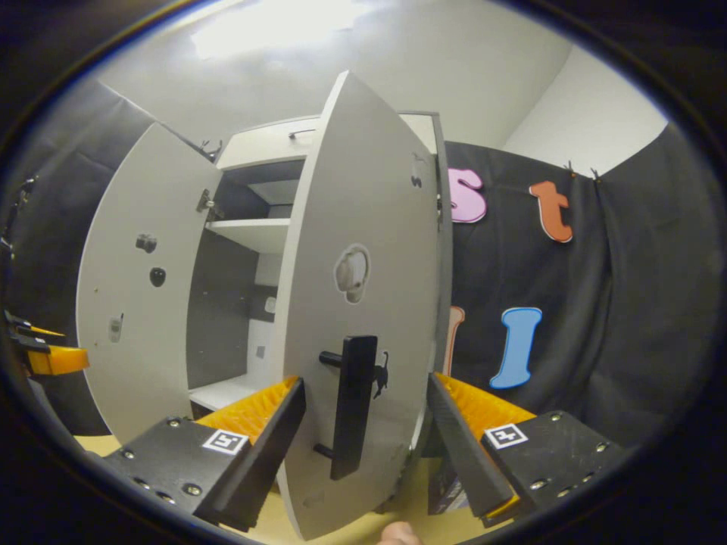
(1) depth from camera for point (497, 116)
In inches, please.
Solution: 44.1 inches
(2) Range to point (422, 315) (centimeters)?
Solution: 30.8 centimeters
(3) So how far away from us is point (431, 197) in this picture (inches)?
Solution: 13.5 inches
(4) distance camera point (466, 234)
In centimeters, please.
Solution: 66.7 centimeters
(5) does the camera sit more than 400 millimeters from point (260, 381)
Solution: yes
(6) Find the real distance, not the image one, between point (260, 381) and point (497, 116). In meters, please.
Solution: 2.025 meters
